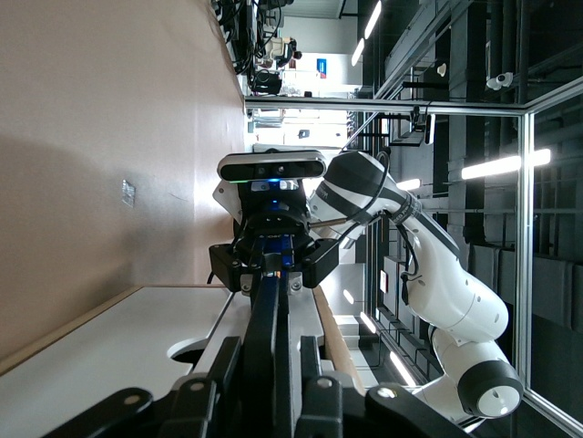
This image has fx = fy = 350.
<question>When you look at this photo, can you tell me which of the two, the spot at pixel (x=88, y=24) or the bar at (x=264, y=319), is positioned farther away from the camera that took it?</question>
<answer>The spot at pixel (x=88, y=24) is further.</answer>
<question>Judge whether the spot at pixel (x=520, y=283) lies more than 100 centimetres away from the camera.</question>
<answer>yes</answer>
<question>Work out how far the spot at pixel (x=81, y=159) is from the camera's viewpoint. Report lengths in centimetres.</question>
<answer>Maybe 29 centimetres.</answer>
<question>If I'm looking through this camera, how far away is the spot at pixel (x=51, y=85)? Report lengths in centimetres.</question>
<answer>About 25 centimetres.</answer>
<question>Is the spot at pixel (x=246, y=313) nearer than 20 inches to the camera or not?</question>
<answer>yes</answer>
